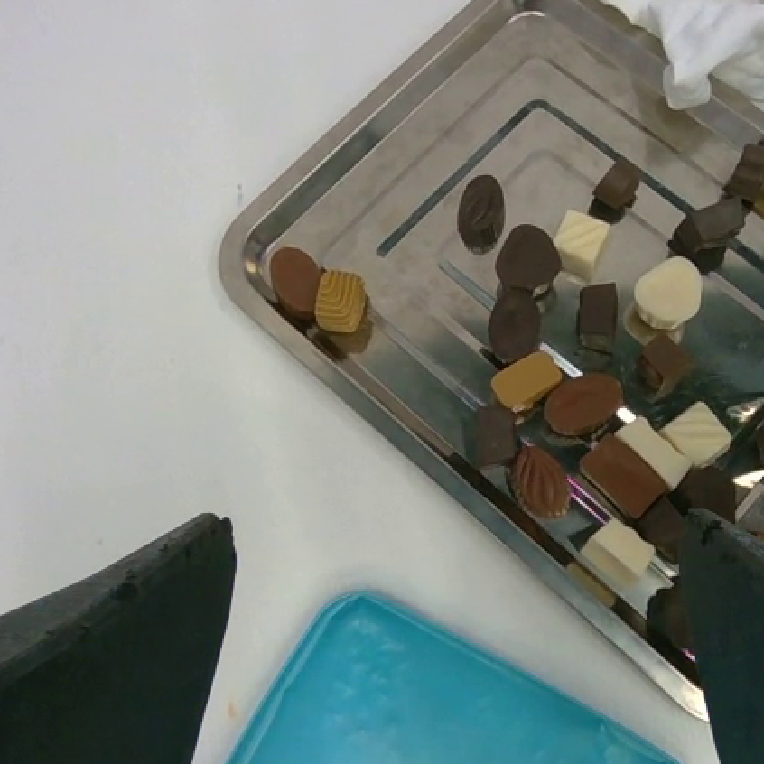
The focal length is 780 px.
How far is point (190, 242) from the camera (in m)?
0.41
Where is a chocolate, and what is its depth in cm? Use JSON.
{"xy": [481, 210], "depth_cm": 39.5}
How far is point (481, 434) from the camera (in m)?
0.36
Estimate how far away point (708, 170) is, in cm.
40.7
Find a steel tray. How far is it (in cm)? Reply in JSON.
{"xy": [522, 100], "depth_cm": 42.4}
